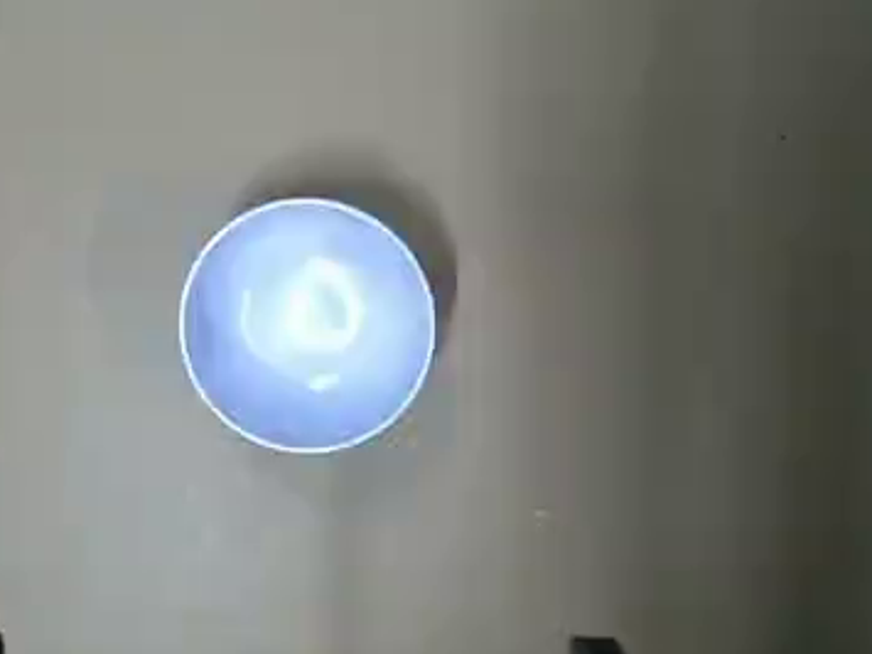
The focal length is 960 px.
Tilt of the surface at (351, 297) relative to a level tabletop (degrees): 4
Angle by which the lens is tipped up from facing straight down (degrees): 8
